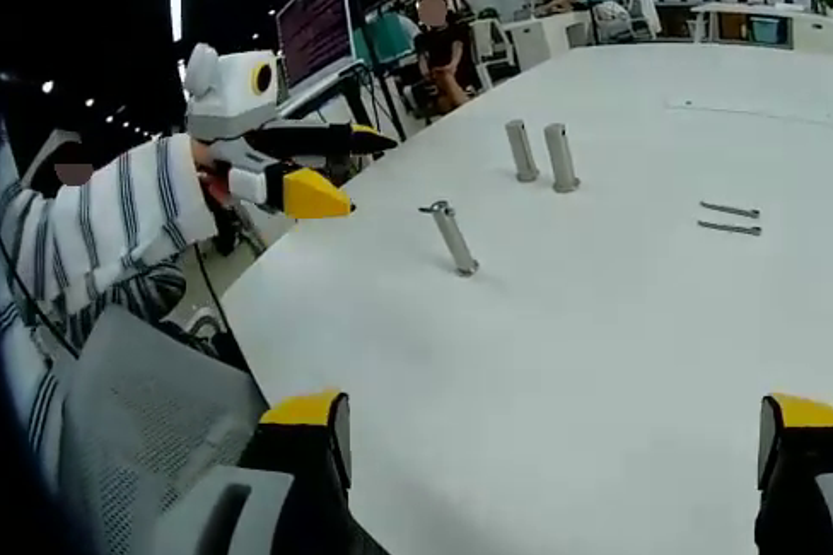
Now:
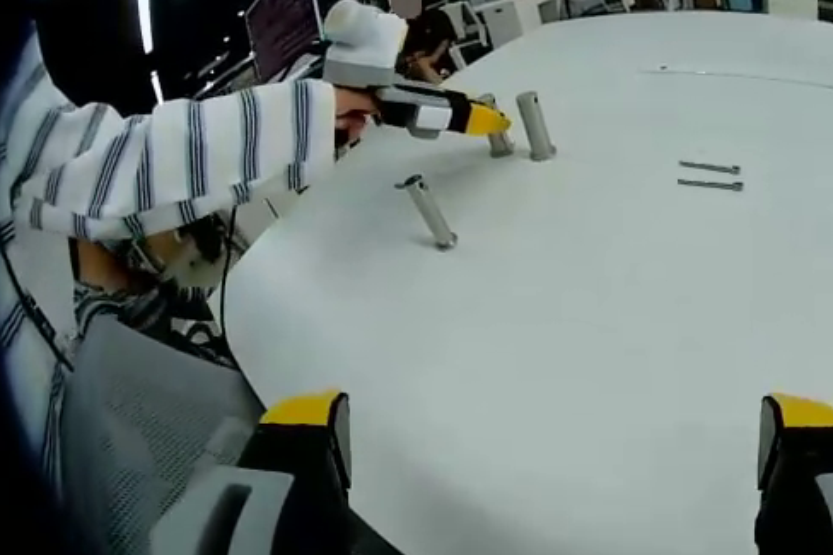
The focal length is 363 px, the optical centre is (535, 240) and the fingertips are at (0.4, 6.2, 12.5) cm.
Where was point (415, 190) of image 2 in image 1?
[440, 215]
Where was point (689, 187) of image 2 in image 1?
[708, 229]
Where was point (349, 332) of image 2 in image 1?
[361, 349]
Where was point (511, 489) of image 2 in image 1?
[511, 509]
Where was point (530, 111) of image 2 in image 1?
[556, 143]
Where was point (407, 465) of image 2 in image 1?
[408, 477]
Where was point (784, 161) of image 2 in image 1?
[801, 203]
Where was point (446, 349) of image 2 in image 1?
[459, 374]
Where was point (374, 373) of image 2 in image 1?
[382, 391]
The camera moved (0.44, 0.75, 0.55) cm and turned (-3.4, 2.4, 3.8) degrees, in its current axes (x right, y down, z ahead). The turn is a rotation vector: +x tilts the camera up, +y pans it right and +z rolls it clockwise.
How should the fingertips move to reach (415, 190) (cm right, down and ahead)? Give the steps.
Same point in image 1: (440, 215)
Lens distortion: too large to triangulate
Depth by eye ≈ 24.2 cm
Right of the camera ≈ -8.4 cm
Down from the camera ≈ -3.5 cm
Offset = (right, down, depth) - fingertips = (-8.4, -3.5, 24.2) - (0.4, 6.2, 12.5) = (-8.8, -9.7, 11.7) cm
Between the fingers? no
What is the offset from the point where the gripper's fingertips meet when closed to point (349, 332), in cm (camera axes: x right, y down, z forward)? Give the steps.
Same point in image 1: (361, 349)
Lens distortion: too large to triangulate
Depth by eye ≈ 23.5 cm
Right of the camera ≈ -13.7 cm
Down from the camera ≈ 6.7 cm
Offset = (right, down, depth) - fingertips = (-13.7, 6.7, 23.5) - (0.4, 6.2, 12.5) = (-14.1, 0.5, 11.0) cm
Between the fingers? no
